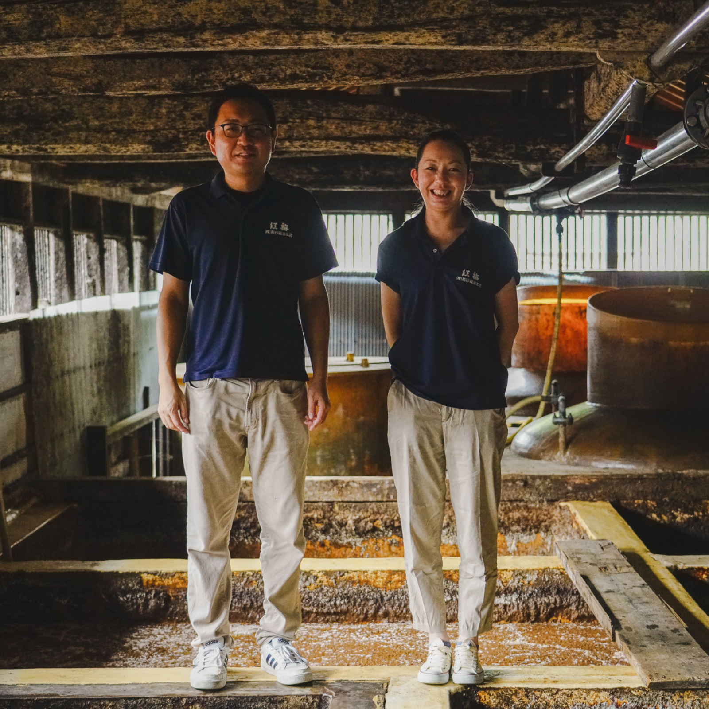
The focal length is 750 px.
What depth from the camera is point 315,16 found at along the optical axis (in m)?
3.01

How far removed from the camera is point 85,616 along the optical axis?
439 centimetres

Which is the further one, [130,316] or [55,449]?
[130,316]

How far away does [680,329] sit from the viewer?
210 inches

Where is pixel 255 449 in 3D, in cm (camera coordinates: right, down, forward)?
(-33, 32, 252)

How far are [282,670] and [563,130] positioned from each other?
15.2ft

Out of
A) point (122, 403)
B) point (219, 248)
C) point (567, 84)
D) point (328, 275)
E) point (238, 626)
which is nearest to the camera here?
point (219, 248)

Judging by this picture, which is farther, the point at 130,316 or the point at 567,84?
the point at 130,316

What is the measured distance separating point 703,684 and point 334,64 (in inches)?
133

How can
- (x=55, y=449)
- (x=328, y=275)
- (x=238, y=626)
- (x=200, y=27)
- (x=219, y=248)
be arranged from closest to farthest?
(x=219, y=248) < (x=200, y=27) < (x=238, y=626) < (x=55, y=449) < (x=328, y=275)

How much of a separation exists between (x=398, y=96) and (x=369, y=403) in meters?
2.52

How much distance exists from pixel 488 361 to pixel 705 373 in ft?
11.7

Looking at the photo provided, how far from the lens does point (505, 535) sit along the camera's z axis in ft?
18.1

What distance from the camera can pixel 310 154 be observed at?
21.8 ft

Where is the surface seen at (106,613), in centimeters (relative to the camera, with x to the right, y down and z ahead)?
(-146, 152, 438)

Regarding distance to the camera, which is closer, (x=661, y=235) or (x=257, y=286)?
(x=257, y=286)

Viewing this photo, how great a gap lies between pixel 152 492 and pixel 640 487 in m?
3.60

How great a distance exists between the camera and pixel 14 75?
4270mm

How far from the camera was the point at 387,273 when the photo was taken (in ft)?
8.74

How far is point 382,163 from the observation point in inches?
318

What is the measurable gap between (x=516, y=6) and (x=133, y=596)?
366 cm

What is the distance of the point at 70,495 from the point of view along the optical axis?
5883mm

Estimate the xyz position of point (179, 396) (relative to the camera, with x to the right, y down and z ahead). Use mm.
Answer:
(-580, 140, 2473)
